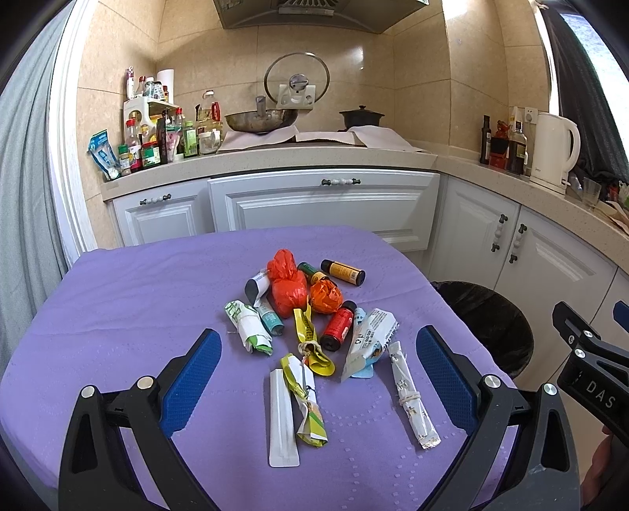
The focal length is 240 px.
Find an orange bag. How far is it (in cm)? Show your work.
Pixel: (289, 290)
Edge pixels: (271, 286), (305, 279)
Size in pixels = √((305 − 271)² + (286 − 279)²) = 35 px
Real size ≈ 4.4 cm
Distance from the camera = focal length × real size ÷ size in pixels = 240 × 4.4 ÷ 35 = 30.2 cm
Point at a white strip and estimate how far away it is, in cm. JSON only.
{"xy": [282, 451], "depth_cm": 14.8}
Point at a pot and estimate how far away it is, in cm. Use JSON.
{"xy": [354, 118], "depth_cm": 88.6}
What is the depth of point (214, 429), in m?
0.16
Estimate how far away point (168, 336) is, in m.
0.25
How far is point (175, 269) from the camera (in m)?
0.39
